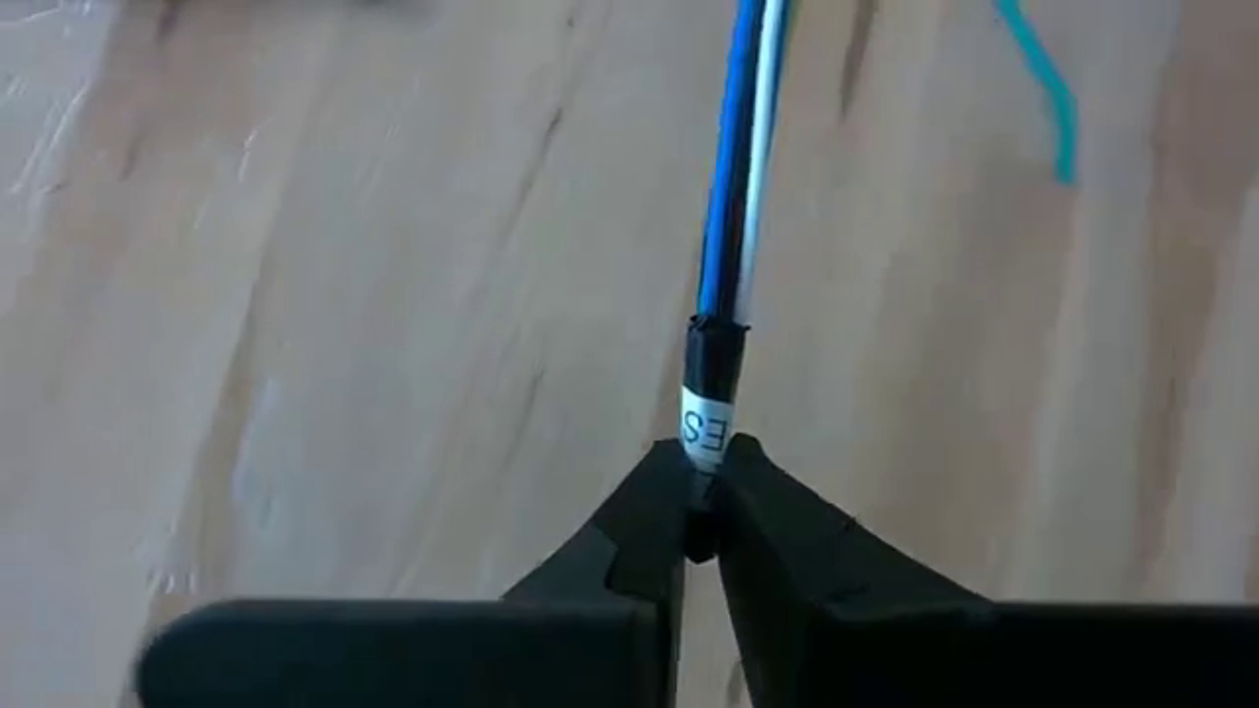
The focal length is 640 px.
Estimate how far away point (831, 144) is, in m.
0.146
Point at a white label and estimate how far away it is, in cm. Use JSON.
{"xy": [707, 410], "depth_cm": 9.6}
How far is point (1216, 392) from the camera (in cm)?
15.3
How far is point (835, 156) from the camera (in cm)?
14.6
